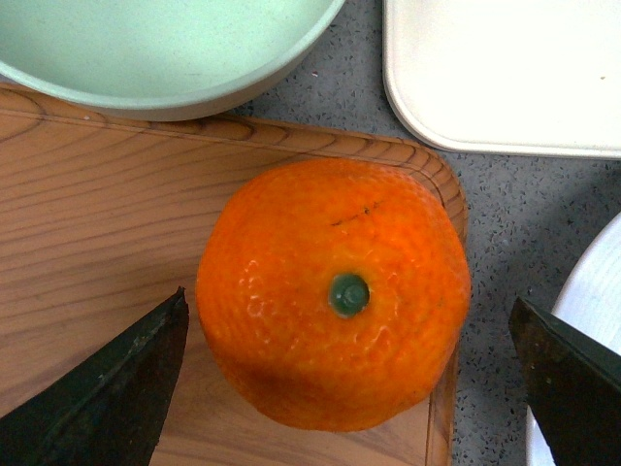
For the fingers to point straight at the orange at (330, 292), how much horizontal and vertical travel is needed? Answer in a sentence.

Shift 6 mm to the left and 18 mm up.

